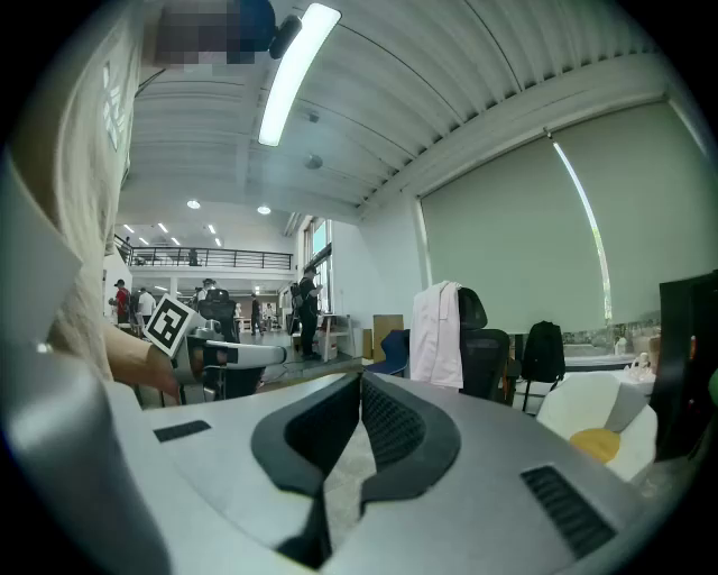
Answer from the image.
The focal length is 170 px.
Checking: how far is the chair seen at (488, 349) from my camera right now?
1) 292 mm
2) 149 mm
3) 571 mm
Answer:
3
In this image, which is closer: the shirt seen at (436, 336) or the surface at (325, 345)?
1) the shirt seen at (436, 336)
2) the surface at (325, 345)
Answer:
1
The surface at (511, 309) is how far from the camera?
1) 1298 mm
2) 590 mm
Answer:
1
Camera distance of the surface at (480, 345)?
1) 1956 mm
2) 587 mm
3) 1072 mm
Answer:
2
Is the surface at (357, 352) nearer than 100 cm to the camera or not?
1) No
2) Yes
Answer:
1
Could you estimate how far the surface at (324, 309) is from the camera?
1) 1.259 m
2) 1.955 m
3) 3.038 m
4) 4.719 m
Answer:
4
